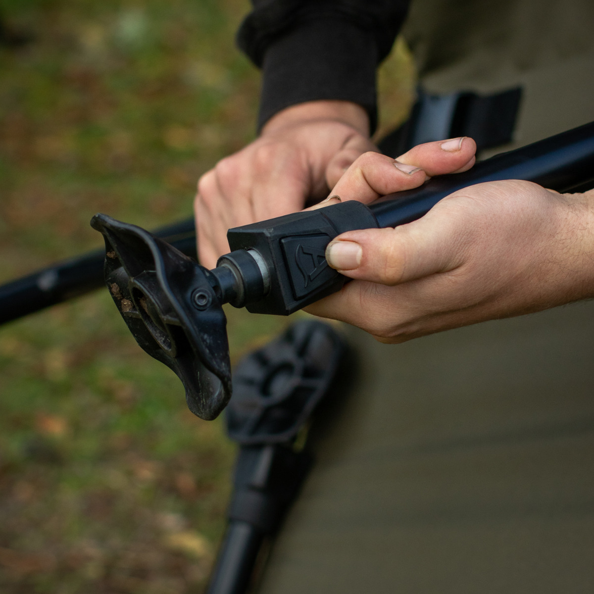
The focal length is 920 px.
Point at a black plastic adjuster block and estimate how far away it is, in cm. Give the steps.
Position in the image: (299, 253)
Opposite edges: (246, 306), (362, 204)
Size in pixels = sqrt((362 - 246)^2 + (306 - 204)^2) = 154 px
Actual size ≈ 6.4 cm
Depth = focal length * actual size / size in pixels = 920 * 6.4 / 154 = 38.2 cm
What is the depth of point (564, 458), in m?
0.518
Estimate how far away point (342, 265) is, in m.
0.380
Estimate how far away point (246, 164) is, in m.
0.503
